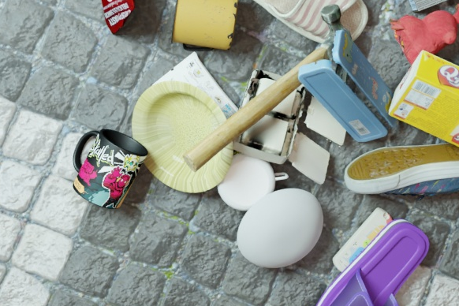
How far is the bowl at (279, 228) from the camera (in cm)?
115.3
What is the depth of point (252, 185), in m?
1.13
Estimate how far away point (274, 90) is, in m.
1.08
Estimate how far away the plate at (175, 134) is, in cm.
114.6
